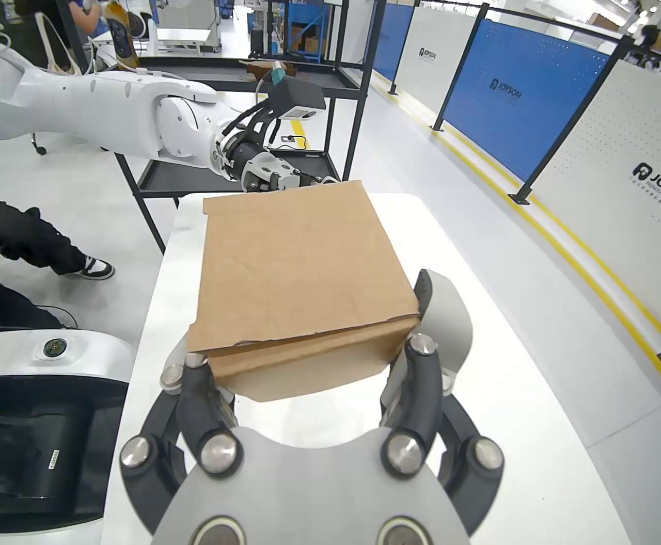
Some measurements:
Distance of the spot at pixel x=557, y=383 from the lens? 103.7 centimetres
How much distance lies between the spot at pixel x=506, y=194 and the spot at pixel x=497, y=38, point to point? 157.4 centimetres
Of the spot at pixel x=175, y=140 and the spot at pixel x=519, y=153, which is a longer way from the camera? the spot at pixel x=519, y=153
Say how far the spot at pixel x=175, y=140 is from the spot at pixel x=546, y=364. 156.3 centimetres
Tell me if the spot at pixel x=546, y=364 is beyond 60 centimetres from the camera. yes
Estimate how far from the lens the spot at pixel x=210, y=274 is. 10.1 centimetres
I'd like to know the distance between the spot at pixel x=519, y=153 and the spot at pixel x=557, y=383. 201.2 centimetres
